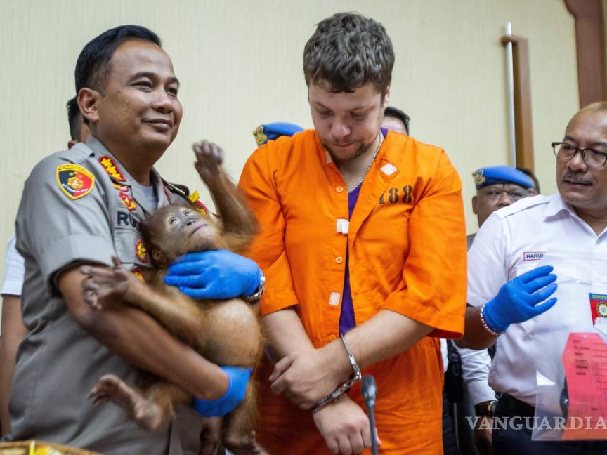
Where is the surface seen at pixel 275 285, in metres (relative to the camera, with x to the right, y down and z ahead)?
(-0.07, 0.15, 1.68)

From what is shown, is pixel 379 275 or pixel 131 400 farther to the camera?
pixel 379 275

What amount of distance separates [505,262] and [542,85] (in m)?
3.03

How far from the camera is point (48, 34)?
2989mm

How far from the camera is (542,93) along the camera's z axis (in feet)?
15.6

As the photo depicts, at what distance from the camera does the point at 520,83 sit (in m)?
4.62

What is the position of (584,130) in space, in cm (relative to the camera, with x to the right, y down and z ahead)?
(94, -33, 220)

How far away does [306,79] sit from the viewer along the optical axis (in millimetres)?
1687

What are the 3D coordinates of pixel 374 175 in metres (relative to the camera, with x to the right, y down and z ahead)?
(0.19, -0.14, 1.73)

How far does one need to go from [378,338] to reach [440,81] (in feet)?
10.3

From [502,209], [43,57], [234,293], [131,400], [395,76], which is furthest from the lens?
[395,76]

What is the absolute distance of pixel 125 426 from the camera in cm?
135

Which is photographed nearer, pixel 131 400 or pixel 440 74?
pixel 131 400

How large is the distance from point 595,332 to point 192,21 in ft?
8.03

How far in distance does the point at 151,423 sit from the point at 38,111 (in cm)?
211

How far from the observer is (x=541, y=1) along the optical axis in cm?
481

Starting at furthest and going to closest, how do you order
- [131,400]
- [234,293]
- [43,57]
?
[43,57]
[234,293]
[131,400]

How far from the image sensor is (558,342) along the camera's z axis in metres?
1.97

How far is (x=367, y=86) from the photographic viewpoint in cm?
160

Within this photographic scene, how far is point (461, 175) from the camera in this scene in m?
4.39

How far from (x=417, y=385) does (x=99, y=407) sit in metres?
0.79

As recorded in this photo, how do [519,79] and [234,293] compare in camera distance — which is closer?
[234,293]

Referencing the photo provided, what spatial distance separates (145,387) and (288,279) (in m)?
0.47
